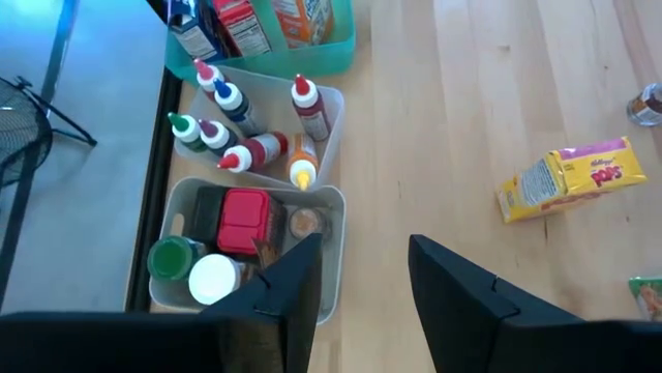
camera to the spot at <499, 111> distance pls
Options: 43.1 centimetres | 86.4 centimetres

43.1 centimetres

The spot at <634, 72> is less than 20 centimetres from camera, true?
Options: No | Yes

No

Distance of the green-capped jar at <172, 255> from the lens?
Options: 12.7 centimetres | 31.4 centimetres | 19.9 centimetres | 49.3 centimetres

31.4 centimetres

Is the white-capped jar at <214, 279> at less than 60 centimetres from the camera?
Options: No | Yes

Yes

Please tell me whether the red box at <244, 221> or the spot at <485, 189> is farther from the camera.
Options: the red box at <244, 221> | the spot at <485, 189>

the spot at <485, 189>

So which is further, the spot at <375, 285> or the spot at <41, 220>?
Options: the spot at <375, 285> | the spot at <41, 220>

the spot at <41, 220>

